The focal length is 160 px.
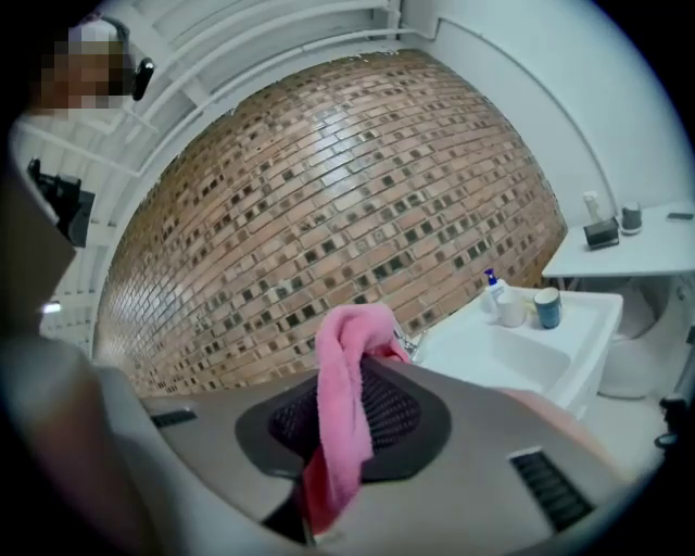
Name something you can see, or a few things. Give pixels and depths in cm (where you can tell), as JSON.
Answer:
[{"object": "cloth", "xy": [346, 403]}, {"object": "bottle", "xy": [494, 292], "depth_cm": 47.3}, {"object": "sink", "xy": [509, 353]}]

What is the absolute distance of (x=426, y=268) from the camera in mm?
602

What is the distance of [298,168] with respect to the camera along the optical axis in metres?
0.61

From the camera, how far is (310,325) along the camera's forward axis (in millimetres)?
622

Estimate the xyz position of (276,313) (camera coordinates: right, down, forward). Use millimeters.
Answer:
(-286, 151, 626)

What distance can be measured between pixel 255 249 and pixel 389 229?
1.786 ft

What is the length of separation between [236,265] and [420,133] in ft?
3.41

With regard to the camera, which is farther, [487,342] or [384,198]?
[384,198]

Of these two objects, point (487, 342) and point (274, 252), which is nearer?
point (487, 342)

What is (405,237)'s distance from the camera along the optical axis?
0.60 m

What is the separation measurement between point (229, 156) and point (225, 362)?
1041mm

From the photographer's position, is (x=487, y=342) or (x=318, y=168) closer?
(x=487, y=342)

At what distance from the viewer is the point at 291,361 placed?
24.74 inches

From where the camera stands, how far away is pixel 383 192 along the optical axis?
602 mm

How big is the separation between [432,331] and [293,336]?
0.56m

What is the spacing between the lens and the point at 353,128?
602 mm

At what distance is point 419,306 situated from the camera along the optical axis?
1.986 feet

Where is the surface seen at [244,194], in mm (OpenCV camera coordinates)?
(-460, -365, 626)
